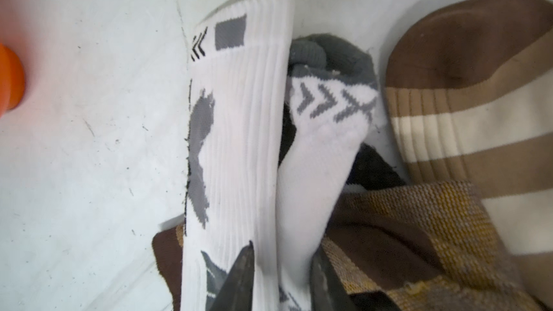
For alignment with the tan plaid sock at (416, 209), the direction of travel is right.
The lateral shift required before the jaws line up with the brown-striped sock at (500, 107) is 4 inches to the right.
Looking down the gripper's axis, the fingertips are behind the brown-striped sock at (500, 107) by 1 inch.
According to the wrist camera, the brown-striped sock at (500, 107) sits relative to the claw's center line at 2 inches up.
